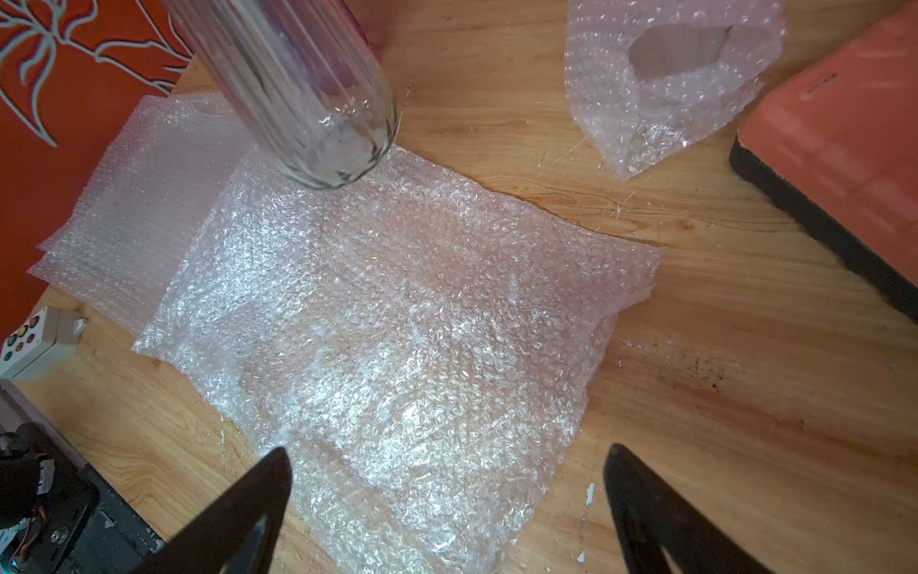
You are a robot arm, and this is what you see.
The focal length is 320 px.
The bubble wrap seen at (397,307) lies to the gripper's left.
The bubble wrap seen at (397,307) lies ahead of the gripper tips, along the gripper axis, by 19.2 cm.
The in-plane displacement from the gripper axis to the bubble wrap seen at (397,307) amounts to 5.1 cm left and 6.5 cm down.
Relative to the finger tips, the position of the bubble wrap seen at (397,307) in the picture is higher.
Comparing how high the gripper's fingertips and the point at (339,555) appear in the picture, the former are higher.
